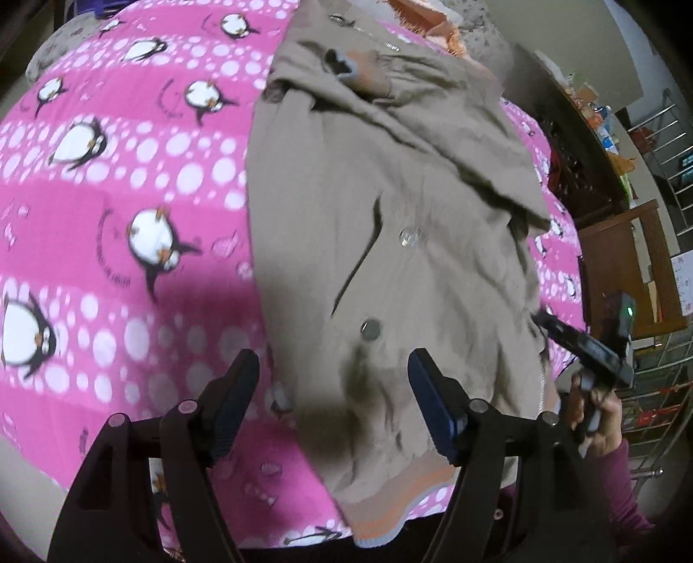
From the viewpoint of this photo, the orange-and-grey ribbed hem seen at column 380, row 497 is 6.0 inches away.
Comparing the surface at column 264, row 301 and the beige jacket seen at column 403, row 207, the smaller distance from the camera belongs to the surface at column 264, row 301.
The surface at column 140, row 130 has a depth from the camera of 5.4 inches.
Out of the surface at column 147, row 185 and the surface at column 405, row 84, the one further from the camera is the surface at column 405, row 84.
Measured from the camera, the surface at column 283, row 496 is 5.2 inches away.
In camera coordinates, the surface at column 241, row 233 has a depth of 6.4 inches.
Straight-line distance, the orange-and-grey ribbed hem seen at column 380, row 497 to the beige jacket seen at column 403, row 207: 9.0 inches.
